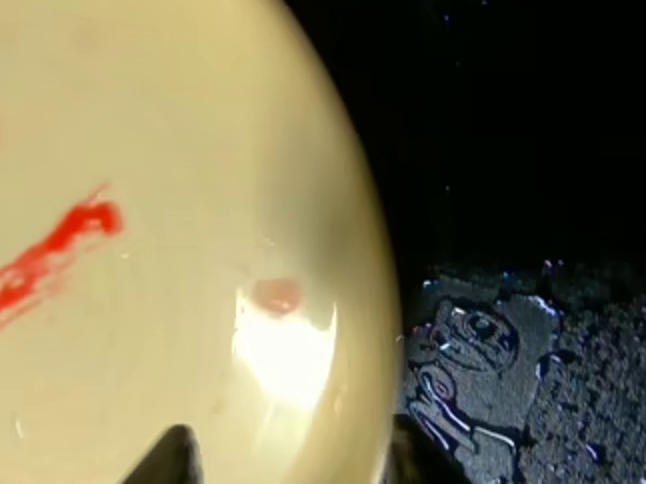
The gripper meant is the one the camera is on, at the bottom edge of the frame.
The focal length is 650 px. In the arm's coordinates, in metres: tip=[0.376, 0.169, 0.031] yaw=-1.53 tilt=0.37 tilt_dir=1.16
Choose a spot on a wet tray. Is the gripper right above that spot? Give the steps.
Wet tray: at (641, 179)
Spot straight below the gripper: (328, 378)
Offset right in the image ≈ 0.049 m
Offset up in the image ≈ 0.040 m
Image right, in the arm's axes = (cos(yaw), sin(yaw)) = (cos(-1.53), sin(-1.53)) = (0.041, -0.999)
Image up, in the arm's axes = (-sin(yaw), cos(yaw)) = (0.999, 0.041)
Move = offset right × image right + offset up × image up = 0.049 × (0.041, -0.999) + 0.040 × (0.999, 0.041) = (0.042, -0.047) m
Target = tip + move = (0.376, 0.169) + (0.042, -0.047) = (0.418, 0.122) m
Length of the move = √(0.042² + (-0.047)²) = 0.063 m
Lined up (within 0.02 m)? 0.063 ≥ 0.02, so no
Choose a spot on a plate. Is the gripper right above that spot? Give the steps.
Plate: at (1, 117)
Spot straight below the gripper: (328, 378)
Offset right in the image ≈ -0.072 m
Offset up in the image ≈ 0.046 m
Image right, in the arm's axes = (cos(yaw), sin(yaw)) = (cos(-1.53), sin(-1.53)) = (0.041, -0.999)
Image up, in the arm's axes = (-sin(yaw), cos(yaw)) = (0.999, 0.041)
Move = offset right × image right + offset up × image up = -0.072 × (0.041, -0.999) + 0.046 × (0.999, 0.041) = (0.043, 0.074) m
Target = tip + move = (0.376, 0.169) + (0.043, 0.074) = (0.419, 0.243) m
Length of the move = √(0.043² + 0.074²) = 0.086 m
Lined up (within 0.02 m)? 0.086 ≥ 0.02, so no
